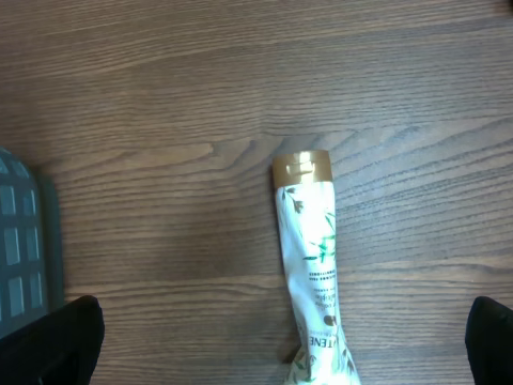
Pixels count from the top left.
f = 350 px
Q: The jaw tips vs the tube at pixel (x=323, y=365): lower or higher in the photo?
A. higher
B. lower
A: A
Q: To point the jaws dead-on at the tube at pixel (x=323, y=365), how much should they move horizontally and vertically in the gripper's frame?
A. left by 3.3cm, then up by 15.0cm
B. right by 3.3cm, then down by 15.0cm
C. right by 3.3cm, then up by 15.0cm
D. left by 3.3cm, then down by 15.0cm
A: B
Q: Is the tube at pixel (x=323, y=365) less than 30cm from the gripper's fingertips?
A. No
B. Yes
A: B
